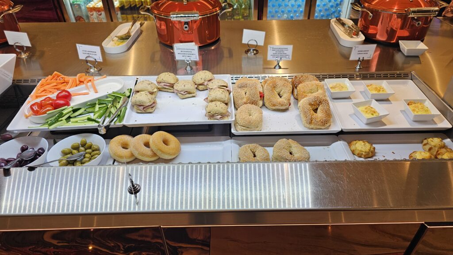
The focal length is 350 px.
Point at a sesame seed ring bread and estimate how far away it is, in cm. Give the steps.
Position in the image: (289, 151)
Endpoints: (273, 149), (309, 154)
Size in pixels = √((309 - 273)² + (154 - 149)²) = 36 px
True size ≈ 11.0 cm
Distance from the camera = focal length · true size / size in pixels = 350 · 11.0 / 36 = 106.9 cm
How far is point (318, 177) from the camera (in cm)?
86.8
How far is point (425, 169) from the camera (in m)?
0.881
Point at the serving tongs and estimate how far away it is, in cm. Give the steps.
Position in the image: (107, 125)
Endpoints: (98, 131), (124, 96)
Size in pixels = √((124 - 98)² + (131 - 96)²) = 44 px
True size ≈ 13.7 cm
Distance from the camera = focal length · true size / size in pixels = 350 · 13.7 / 44 = 109.0 cm
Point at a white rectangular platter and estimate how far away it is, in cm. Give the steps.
Position in the image: (28, 123)
Endpoints: (8, 130), (134, 85)
Size in pixels = √((134 - 8)² + (130 - 85)²) = 134 px
True size ≈ 42.8 cm
Distance from the camera = focal length · true size / size in pixels = 350 · 42.8 / 134 = 111.8 cm
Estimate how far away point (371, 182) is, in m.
0.861
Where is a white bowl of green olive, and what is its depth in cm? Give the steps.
Position in the image: (76, 147)
Endpoints: (47, 156), (105, 145)
Size in pixels = √((105 - 47)² + (156 - 145)²) = 59 px
True size ≈ 17.8 cm
Distance from the camera = focal length · true size / size in pixels = 350 · 17.8 / 59 = 105.6 cm
